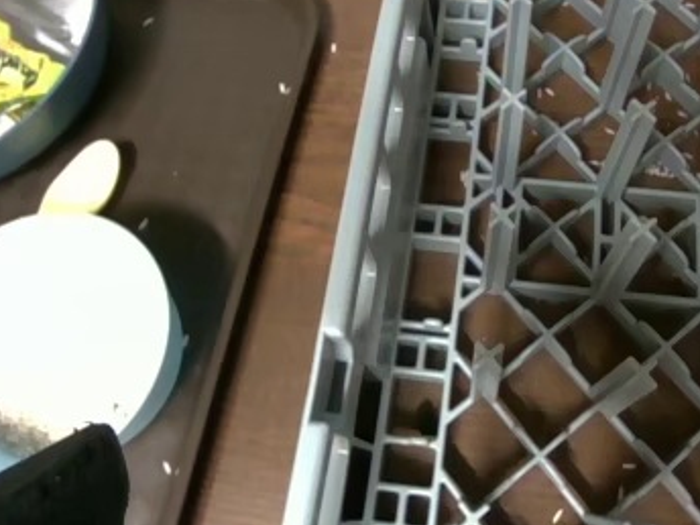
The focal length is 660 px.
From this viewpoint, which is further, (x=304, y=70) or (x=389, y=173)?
(x=304, y=70)

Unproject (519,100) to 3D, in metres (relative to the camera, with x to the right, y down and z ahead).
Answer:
(0.069, -0.065, 0.258)

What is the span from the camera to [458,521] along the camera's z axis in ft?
0.941

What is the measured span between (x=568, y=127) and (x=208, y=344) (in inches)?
8.33

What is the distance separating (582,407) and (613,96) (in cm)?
15.9

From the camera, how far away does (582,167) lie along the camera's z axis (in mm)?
322

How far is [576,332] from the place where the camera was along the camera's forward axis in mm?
306

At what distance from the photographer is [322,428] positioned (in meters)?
0.220

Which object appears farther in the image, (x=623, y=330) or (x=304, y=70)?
(x=304, y=70)

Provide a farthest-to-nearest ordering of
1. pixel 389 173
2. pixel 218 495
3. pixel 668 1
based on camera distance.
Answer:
pixel 668 1
pixel 218 495
pixel 389 173

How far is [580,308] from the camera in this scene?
0.984 ft

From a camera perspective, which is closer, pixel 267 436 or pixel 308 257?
pixel 267 436

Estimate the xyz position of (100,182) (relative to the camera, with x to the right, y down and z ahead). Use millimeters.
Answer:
(-131, -43, 370)

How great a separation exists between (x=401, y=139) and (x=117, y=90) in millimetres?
195

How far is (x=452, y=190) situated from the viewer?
342 millimetres

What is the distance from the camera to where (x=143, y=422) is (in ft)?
1.037

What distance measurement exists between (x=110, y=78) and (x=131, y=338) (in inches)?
6.52

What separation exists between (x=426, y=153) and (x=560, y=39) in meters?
0.106

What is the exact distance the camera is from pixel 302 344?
33.4 cm

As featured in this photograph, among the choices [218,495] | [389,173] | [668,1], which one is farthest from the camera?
[668,1]

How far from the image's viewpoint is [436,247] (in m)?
0.330

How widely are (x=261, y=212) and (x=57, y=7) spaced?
177mm

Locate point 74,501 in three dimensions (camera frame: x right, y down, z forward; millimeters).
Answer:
(-34, 30, 89)
